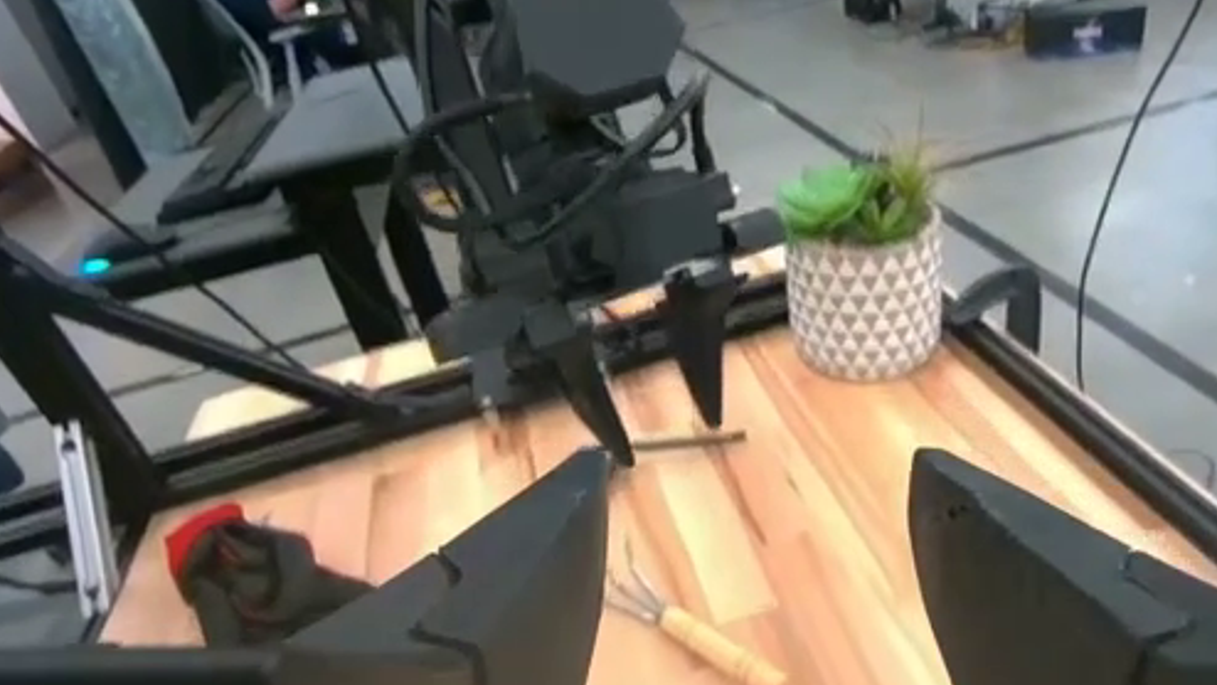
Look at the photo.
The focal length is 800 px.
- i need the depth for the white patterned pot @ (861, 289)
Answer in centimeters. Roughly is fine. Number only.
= 64
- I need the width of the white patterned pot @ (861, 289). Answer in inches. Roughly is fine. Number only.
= 5
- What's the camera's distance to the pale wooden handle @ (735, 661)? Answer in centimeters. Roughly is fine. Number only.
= 46
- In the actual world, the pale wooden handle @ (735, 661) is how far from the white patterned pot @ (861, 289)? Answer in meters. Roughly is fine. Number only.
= 0.31
